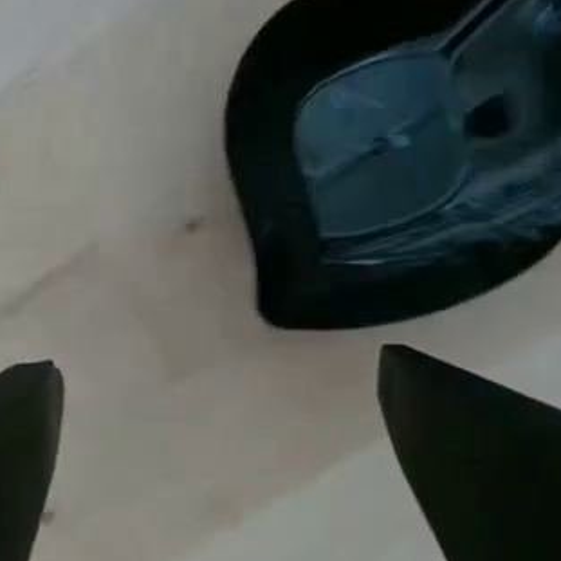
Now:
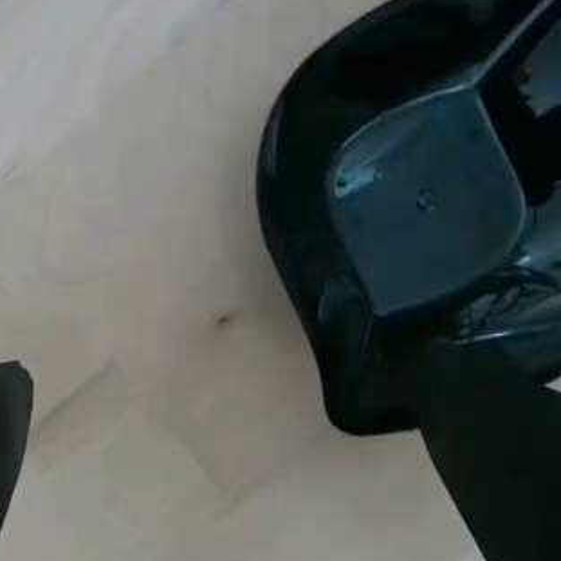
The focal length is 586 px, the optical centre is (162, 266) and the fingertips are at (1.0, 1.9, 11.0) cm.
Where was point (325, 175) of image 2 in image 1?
[294, 114]
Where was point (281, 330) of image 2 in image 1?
[234, 241]
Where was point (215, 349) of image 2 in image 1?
[178, 249]
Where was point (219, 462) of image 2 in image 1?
[168, 343]
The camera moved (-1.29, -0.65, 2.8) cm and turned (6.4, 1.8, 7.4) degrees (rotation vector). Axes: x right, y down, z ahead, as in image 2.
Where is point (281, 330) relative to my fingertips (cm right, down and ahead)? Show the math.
In image 1: (234, 241)
Lens distortion: small
Without the rotation = (234, 241) rotated by (-6.4, -1.8, -7.4) degrees = (216, 298)
Parallax in x = 216 - 281 = -65 px
Pixels from centre = 216 - 162 = 54 px
Depth = (focal length × move right - pixels from centre × move ahead) / parallax = (586 × (-1.29) - 54 × 2.8) / (-65) = (-755.94 - 151.2) / (-65) = -907.14 / (-65) = 14.0 cm
Right of the camera = (x - centre x) × depth / focal length = (281 - 162) × 14.0 / 586 = 2.8 cm
Down from the camera = (y - centre y) × depth / focal length = (330 - 266) × 14.0 / 586 = 1.5 cm
From the fingertips = (right, down, depth) - fingertips = (2.8, 1.5, 14.0) - (1.0, 1.9, 11.0) = (1.8, -0.4, 3.0) cm
Is that point where the fingertips would close? no
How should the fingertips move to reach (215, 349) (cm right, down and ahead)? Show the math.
In image 1: (178, 249)
Lens distortion: small
Without the rotation = (178, 249) rotated by (-6.4, -1.8, -7.4) degrees = (162, 314)
Parallax in x = 162 - 215 = -53 px
Pixels from centre = 162 - 162 = 0 px
Depth = (focal length × move right - pixels from centre × move ahead) / parallax = (586 × (-1.29) - 0 × 2.8) / (-53) = (-755.94 - 0) / (-53) = -755.94 / (-53) = 14.3 cm
Right of the camera = (x - centre x) × depth / focal length = (215 - 162) × 14.3 / 586 = 1.3 cm
Down from the camera = (y - centre y) × depth / focal length = (349 - 266) × 14.3 / 586 = 2.0 cm
From the fingertips = (right, down, depth) - fingertips = (1.3, 2.0, 14.3) - (1.0, 1.9, 11.0) = (0.3, 0.1, 3.3) cm
Is that point where the fingertips would close? no
